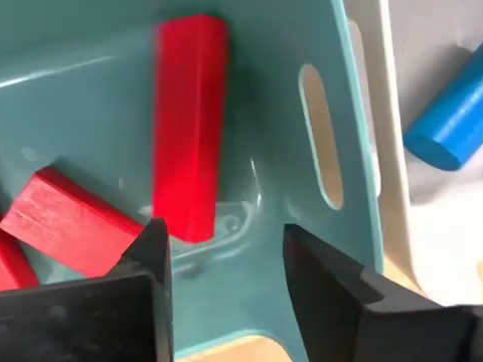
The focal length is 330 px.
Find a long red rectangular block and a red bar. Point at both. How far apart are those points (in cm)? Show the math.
Long red rectangular block: pixel (193, 36), depth ≈ 12.9 cm
Red bar: pixel (58, 217), depth ≈ 14.0 cm
Difference across the image ≈ 9.4 cm
Depth difference = 14.0 - 12.9 = 1.1 cm
Total distance = √(difference across the image² + depth difference²) = √(9.4² + 1.1²) = 9.5 cm
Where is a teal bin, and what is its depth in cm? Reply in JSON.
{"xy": [27, 74], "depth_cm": 14.0}
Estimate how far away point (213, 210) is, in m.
0.15
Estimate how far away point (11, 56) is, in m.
0.14
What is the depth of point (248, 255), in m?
0.17
